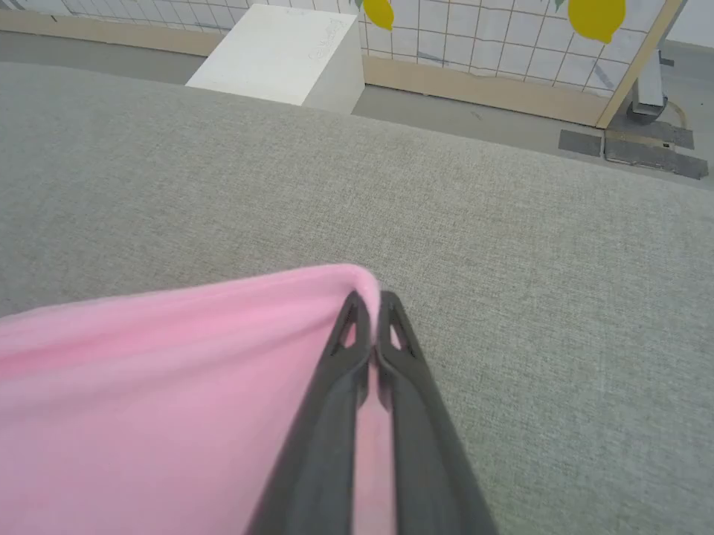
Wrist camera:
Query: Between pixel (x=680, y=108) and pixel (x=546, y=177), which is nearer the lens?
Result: The closer one is pixel (x=546, y=177).
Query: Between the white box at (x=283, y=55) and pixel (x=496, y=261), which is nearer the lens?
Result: The closer one is pixel (x=496, y=261).
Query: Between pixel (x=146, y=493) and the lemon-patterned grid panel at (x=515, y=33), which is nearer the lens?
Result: The closer one is pixel (x=146, y=493).
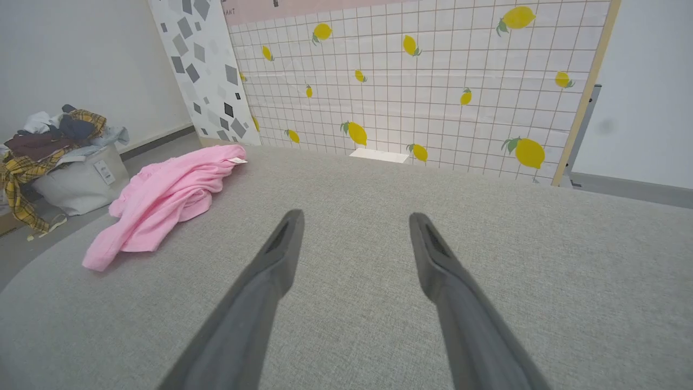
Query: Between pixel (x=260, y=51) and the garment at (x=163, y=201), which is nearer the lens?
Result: The closer one is the garment at (x=163, y=201).
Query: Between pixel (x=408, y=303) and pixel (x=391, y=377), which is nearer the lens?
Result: The closer one is pixel (x=391, y=377).
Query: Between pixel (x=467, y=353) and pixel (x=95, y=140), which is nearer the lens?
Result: The closer one is pixel (x=467, y=353).
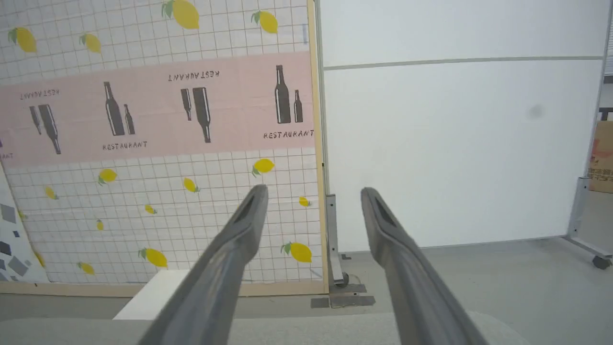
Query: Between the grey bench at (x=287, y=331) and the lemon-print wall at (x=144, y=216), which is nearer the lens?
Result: The closer one is the grey bench.
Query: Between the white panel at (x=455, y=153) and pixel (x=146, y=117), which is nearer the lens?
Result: The closer one is pixel (x=146, y=117).
